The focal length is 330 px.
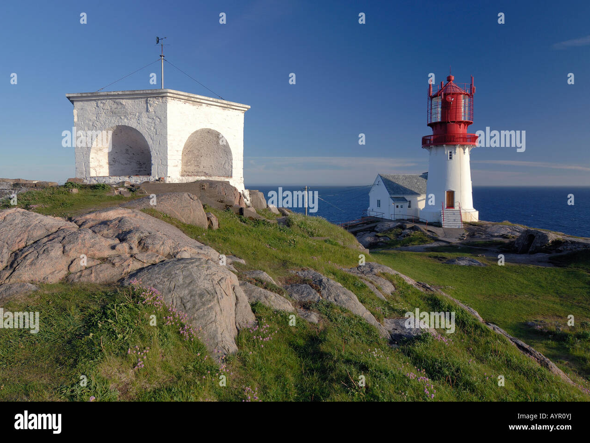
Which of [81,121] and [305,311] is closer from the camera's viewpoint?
[305,311]

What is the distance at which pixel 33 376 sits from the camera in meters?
4.55

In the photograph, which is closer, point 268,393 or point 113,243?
point 268,393

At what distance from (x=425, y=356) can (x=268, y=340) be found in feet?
11.8

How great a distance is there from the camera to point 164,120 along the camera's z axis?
55.8ft

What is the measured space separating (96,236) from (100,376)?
14.5 ft

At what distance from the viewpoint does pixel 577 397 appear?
23.3ft

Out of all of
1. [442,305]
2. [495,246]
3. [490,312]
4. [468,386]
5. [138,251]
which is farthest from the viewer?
[495,246]

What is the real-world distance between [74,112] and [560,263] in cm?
3199

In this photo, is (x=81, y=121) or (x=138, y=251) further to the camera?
(x=81, y=121)

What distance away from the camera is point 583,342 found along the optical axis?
1133cm

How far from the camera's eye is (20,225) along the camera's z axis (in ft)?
25.9

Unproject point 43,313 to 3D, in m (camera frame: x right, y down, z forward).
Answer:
(-4.36, 1.59, 5.75)

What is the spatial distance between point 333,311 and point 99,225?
669 cm

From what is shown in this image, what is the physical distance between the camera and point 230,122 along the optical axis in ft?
63.2

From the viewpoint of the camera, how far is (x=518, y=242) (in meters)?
28.3

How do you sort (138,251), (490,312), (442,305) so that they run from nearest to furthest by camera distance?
1. (138,251)
2. (442,305)
3. (490,312)

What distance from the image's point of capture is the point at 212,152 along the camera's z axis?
20.1m

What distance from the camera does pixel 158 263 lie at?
7609 millimetres

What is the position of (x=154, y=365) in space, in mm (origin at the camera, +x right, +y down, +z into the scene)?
(-2191, 2242, 5185)

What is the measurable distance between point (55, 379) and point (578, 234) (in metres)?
77.2

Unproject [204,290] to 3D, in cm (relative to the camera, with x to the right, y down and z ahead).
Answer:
(-186, 141, 679)

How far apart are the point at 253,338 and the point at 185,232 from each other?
6719 millimetres
